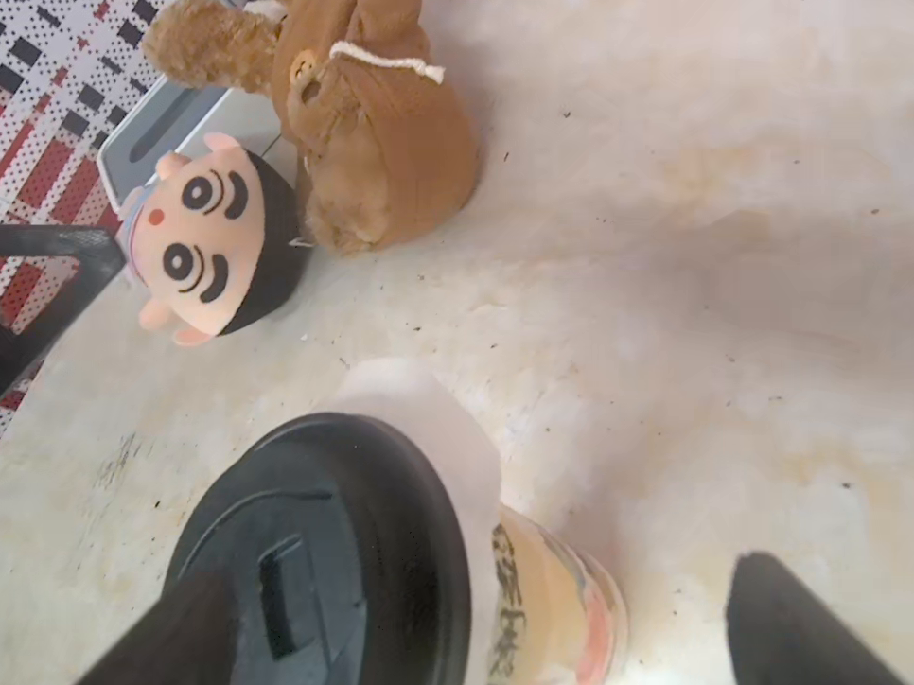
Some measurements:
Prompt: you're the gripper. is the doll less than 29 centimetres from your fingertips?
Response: no

